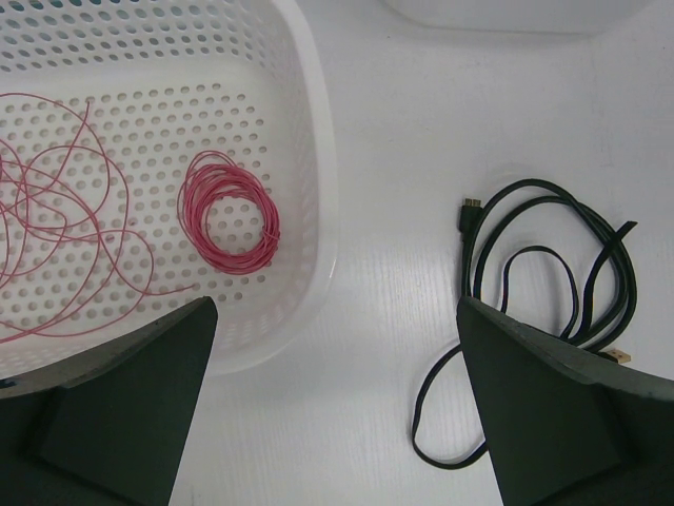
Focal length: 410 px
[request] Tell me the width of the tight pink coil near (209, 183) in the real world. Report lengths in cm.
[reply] Approximately 6.3 cm
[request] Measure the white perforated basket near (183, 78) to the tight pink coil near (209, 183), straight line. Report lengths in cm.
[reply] Approximately 8.6 cm
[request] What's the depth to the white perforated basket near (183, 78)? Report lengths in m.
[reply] Approximately 0.312 m
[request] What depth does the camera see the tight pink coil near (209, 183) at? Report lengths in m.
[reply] Approximately 0.300 m
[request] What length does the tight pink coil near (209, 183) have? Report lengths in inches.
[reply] Approximately 3.7 in
